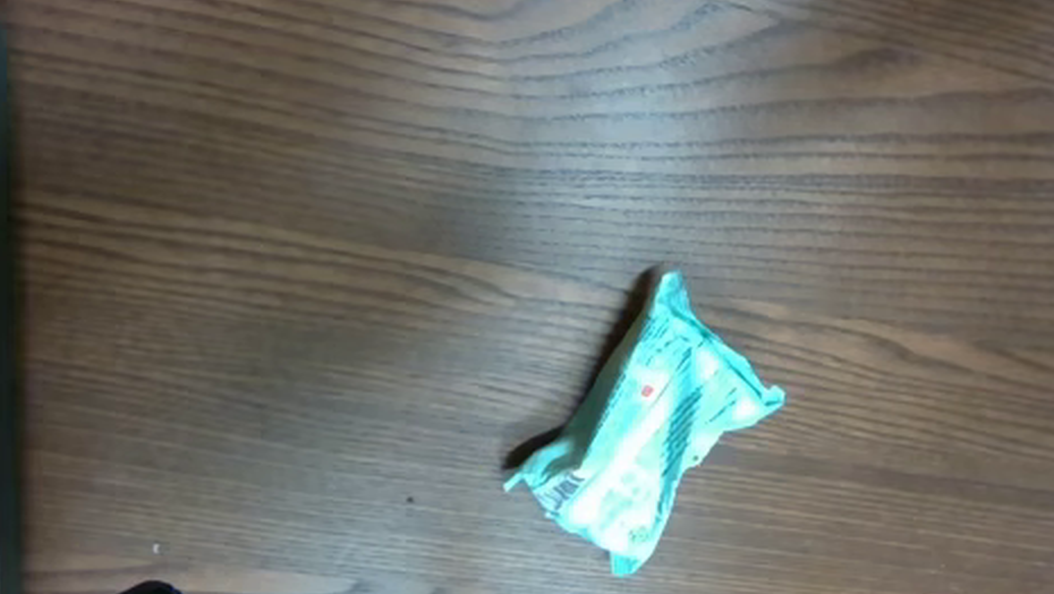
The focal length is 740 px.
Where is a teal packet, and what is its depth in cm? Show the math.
Pixel: (678, 391)
Endpoints: (569, 532), (721, 340)
Span in pixels = √((721 - 569)² + (532 - 340)²) = 245 px
Actual span ≈ 11.1 cm
Depth = focal length × actual span / span in pixels = 740 × 11.1 / 245 = 33.5 cm
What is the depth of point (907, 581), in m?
0.399
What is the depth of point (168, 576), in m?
0.344
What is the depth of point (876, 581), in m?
0.397
